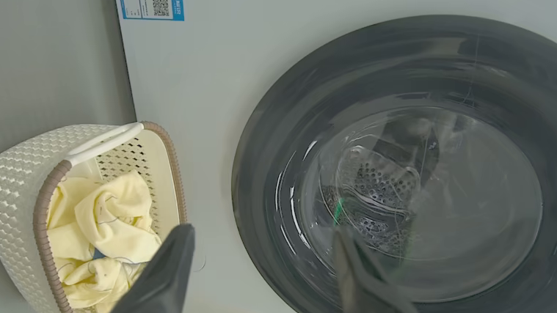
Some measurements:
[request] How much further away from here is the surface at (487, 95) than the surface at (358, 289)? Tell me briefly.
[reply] Depth difference is 320 mm.
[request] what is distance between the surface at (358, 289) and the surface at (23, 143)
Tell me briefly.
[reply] 462 mm or so.
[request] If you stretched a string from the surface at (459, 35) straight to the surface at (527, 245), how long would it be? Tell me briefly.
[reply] Roughly 287 mm.
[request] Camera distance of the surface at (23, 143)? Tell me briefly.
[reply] It's 412 mm away.
